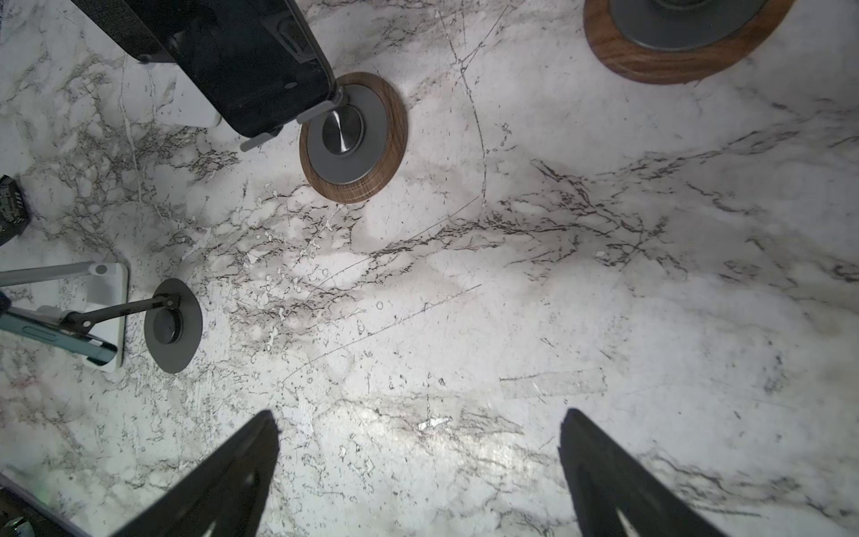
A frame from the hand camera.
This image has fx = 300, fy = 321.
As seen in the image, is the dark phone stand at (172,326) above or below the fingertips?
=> In the image, the dark phone stand at (172,326) is above the fingertips.
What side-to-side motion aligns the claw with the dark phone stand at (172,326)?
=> Roughly 23.1 cm to the left.
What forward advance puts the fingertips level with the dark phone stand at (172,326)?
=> Roughly 17.0 cm ahead of the tips.
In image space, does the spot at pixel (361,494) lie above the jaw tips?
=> No.
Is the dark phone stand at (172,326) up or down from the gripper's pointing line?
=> Go down.
